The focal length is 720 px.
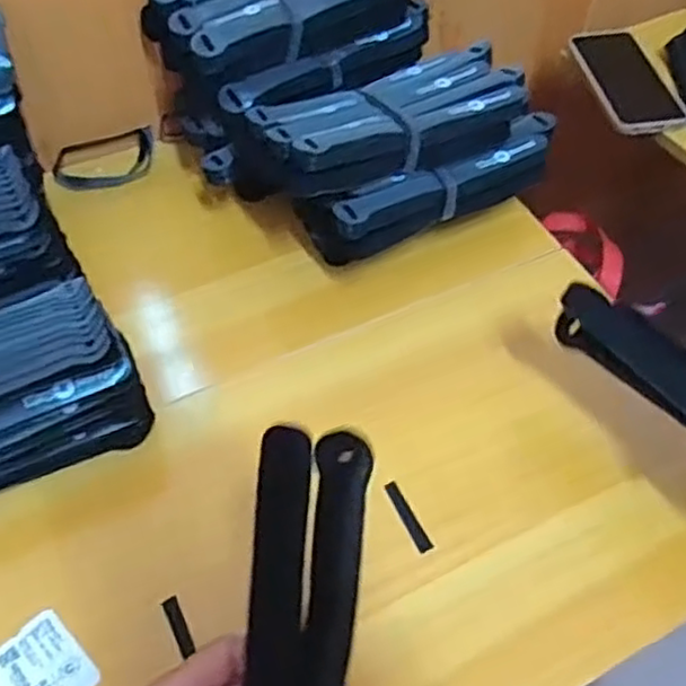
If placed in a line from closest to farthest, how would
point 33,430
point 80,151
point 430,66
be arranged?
point 33,430 → point 430,66 → point 80,151

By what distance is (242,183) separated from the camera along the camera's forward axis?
0.658m

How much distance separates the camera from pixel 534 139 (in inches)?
23.72

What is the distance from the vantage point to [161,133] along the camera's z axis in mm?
715

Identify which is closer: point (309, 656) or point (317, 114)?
point (309, 656)

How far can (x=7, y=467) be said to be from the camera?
1.561 ft

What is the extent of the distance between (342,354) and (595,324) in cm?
19.4

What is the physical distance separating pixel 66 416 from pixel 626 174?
759mm

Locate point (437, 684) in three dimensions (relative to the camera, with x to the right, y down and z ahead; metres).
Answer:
(0.063, 0.227, 0.478)

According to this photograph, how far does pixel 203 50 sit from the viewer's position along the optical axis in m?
0.566

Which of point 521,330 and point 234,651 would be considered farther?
point 521,330

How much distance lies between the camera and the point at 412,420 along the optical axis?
21.46 inches

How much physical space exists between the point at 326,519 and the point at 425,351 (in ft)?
0.785

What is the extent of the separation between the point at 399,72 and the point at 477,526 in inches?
15.41

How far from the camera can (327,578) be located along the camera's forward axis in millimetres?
329

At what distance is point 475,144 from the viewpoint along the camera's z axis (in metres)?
0.581

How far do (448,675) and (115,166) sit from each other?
0.530m

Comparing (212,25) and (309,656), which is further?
(212,25)

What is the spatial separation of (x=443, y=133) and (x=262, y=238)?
18.6cm

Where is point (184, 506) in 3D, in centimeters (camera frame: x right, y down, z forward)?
(-12.2, 12.6, 55.7)

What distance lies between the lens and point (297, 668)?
1.023 ft

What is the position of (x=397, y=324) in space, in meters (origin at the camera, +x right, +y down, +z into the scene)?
(0.043, -0.015, 0.563)

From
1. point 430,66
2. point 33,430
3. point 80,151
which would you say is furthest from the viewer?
point 80,151
